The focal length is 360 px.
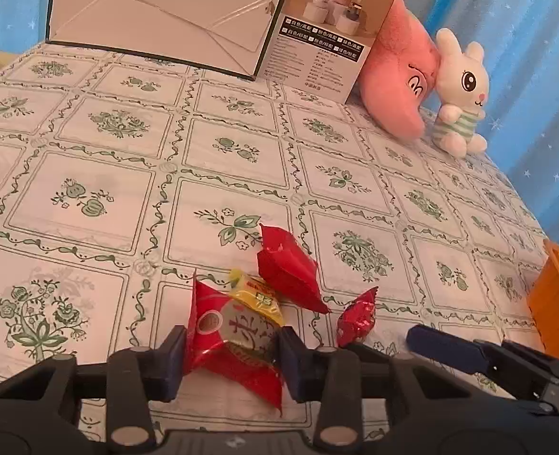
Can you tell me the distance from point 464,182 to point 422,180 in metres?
0.12

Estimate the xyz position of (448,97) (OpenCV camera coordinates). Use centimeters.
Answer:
(25.5, -19.3, 46.4)

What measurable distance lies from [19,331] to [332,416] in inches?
5.95

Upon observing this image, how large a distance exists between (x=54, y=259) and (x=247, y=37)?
0.33 meters

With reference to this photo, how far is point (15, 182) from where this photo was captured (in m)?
0.19

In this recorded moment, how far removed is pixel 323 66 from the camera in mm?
438

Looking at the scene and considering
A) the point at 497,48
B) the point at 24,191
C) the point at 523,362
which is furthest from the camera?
the point at 497,48

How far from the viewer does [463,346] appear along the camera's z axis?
0.595ft

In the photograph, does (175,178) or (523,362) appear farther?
(175,178)

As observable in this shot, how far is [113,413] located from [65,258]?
13.8cm

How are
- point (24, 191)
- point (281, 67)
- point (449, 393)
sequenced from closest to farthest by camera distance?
1. point (449, 393)
2. point (24, 191)
3. point (281, 67)

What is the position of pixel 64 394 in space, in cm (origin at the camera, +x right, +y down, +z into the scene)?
(-4.8, 3.8, 6.4)

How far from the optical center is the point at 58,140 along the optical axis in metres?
0.23

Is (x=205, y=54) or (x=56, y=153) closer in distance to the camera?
(x=56, y=153)

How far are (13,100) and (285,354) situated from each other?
12.10 inches

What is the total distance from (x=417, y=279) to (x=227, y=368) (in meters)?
0.18

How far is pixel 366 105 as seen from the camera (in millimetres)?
475

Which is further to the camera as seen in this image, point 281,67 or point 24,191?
point 281,67

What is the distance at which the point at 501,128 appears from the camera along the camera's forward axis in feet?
2.46

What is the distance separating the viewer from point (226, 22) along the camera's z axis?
36.4 cm

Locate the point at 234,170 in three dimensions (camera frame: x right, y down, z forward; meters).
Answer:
(-0.035, -0.045, 0.275)

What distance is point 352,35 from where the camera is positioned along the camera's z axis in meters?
0.41

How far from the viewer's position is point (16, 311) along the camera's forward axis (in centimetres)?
13.8
